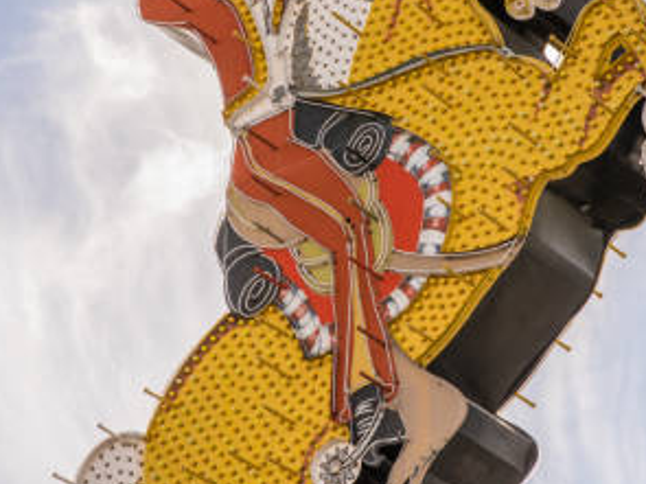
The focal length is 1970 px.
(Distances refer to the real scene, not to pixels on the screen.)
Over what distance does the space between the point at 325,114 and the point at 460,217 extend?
2032 millimetres

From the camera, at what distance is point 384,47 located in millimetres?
17111

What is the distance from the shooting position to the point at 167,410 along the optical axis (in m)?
17.5

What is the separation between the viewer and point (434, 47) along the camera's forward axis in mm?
16728

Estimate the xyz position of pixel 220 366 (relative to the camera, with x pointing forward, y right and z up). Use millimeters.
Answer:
(17384, -904, -1096)

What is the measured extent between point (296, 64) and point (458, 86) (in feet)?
6.27

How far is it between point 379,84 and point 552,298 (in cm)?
272

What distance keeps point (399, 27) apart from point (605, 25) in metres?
2.25

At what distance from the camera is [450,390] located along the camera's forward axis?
15011 millimetres

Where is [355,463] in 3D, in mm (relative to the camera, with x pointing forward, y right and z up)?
(15360, 256, -1717)

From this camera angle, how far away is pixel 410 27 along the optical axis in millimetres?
17024

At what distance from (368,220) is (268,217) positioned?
122 centimetres

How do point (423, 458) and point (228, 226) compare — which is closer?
point (423, 458)

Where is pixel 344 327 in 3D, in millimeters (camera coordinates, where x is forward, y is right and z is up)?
(16086, 179, -696)

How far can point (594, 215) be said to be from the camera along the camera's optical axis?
15594 mm

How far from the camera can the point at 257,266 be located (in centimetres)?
1753

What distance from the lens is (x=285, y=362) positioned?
55.0ft

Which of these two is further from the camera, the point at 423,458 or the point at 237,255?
the point at 237,255

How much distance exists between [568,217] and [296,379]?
2742mm

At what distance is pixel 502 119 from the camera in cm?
1594
